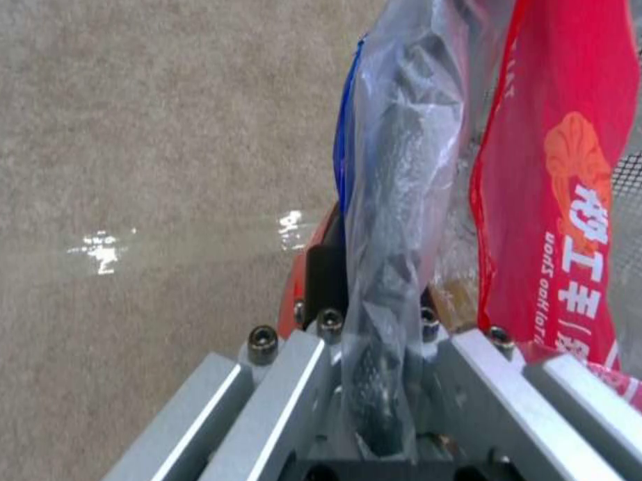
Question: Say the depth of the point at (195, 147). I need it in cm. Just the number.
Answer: 46.8

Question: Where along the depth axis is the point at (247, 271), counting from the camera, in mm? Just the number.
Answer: 425

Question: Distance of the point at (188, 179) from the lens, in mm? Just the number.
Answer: 449

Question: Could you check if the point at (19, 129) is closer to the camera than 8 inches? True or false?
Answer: false

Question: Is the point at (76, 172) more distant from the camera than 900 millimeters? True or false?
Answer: false

